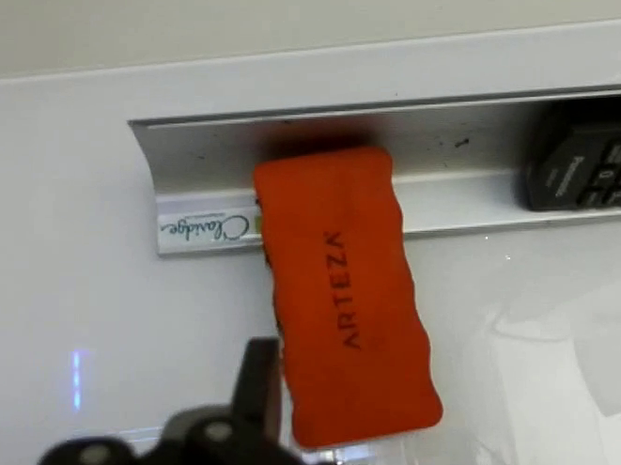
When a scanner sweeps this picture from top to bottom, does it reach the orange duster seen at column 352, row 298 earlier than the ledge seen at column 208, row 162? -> no
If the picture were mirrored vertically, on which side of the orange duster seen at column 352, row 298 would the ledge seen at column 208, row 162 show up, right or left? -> left
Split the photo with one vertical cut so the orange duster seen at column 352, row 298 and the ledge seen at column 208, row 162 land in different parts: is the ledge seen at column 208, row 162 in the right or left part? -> left
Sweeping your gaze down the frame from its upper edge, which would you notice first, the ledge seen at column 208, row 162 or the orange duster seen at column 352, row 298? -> the ledge
